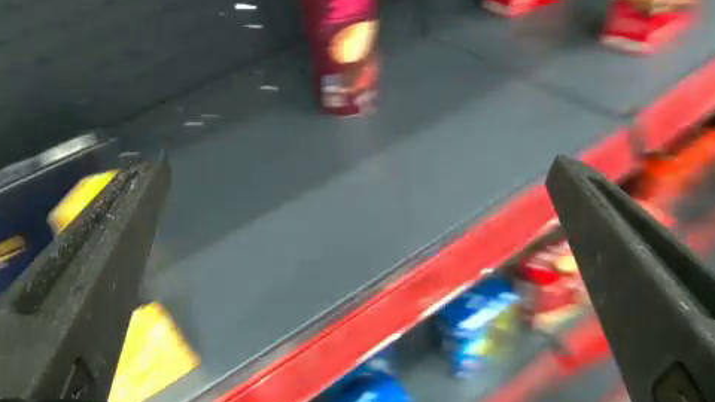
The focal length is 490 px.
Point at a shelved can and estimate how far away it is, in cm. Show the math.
Pixel: (343, 20)
Opposite edges: (304, 20), (375, 14)
Size in pixels = sqrt((375 - 304)^2 + (20 - 14)^2) = 71 px
Real size: about 6.8 cm
Depth = focal length * real size / size in pixels = 490 * 6.8 / 71 = 46.9 cm
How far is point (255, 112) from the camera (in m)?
0.55
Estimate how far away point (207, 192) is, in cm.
46.6
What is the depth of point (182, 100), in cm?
50.6
